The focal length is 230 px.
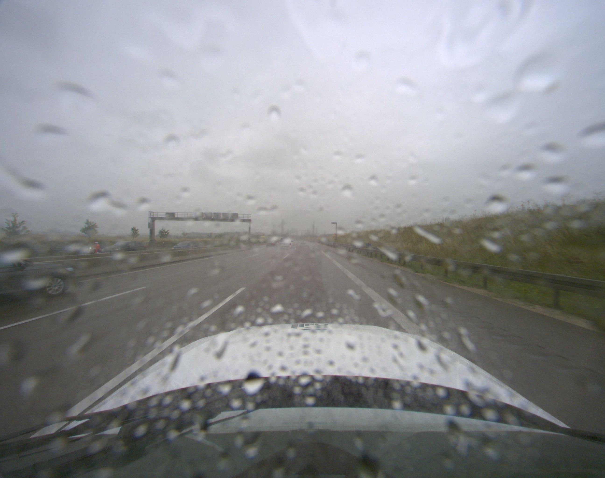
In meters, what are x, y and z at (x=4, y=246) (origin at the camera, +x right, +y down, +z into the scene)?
(-31.62, 0.92, 23.69)

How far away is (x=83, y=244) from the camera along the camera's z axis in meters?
32.0

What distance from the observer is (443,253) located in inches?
565

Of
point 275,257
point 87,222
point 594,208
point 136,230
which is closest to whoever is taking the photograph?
point 594,208

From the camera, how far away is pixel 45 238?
1138 inches

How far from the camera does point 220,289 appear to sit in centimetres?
689

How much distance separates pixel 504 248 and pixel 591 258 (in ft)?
11.9

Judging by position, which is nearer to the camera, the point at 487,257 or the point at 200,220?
the point at 487,257

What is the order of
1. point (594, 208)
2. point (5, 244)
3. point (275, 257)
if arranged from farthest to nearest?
point (275, 257), point (5, 244), point (594, 208)

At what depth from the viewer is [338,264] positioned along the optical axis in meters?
13.8

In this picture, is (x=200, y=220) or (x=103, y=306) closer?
(x=103, y=306)

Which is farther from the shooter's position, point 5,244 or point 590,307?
point 5,244

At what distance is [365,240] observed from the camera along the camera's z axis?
82.2ft

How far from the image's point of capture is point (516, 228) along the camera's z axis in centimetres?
1135

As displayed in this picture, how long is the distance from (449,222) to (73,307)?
23000mm

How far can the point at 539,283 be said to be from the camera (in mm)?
5057

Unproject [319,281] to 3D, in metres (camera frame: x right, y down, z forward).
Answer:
(0.48, 1.58, 8.33)

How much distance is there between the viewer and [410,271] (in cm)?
1073

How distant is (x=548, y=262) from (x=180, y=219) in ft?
165

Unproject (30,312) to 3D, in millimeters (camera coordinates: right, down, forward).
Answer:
(-6166, 1651, 5046)

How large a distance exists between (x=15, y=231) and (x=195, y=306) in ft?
136

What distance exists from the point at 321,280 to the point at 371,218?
713 inches

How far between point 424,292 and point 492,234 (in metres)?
10.1
